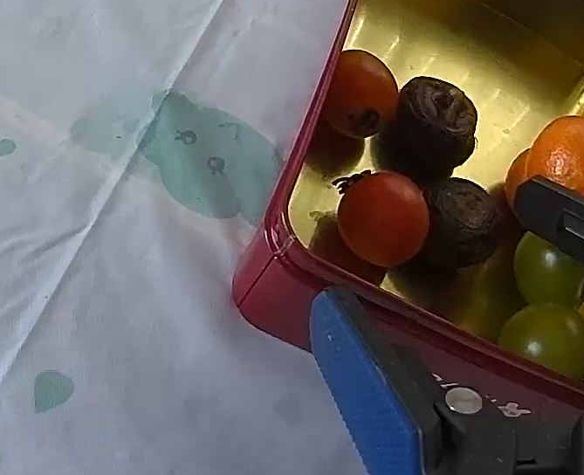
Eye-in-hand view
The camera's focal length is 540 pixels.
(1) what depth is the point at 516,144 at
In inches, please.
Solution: 9.7 in
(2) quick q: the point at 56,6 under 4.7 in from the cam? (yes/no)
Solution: no
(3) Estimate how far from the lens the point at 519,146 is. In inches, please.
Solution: 9.8 in
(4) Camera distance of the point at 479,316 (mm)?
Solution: 199 mm
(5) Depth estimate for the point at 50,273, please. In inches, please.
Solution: 6.1 in
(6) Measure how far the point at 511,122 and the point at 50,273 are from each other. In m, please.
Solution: 0.222 m
